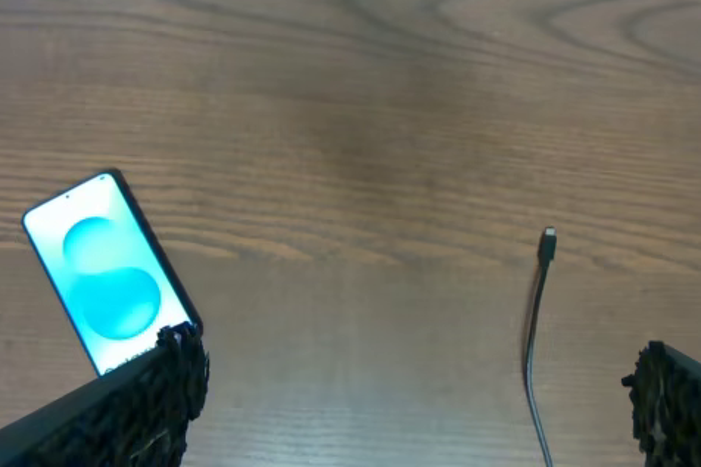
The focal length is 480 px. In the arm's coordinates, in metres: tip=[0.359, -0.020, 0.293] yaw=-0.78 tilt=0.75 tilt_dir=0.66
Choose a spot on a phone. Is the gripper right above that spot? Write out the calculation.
Phone: at (109, 270)
Spot straight below the gripper: (369, 348)
Gap right in the picture ≈ -0.202 m
Gap up in the picture ≈ 0.055 m
Picture right, in the arm's axes = (cos(yaw), sin(yaw)) = (cos(-0.78), sin(-0.78)) = (0.711, -0.703)
Picture up, in the arm's axes = (-sin(yaw), cos(yaw)) = (0.703, 0.711)
Move = gap right · picture right + gap up · picture up = -0.202 · (0.711, -0.703) + 0.055 · (0.703, 0.711) = (-0.105, 0.181) m
New position = tip + move = (0.359, -0.020) + (-0.105, 0.181) = (0.254, 0.161) m
Length of the move = √((-0.105)² + 0.181²) = 0.209 m
Lined up (within 0.02 m)? 0.209 ≥ 0.02, so no
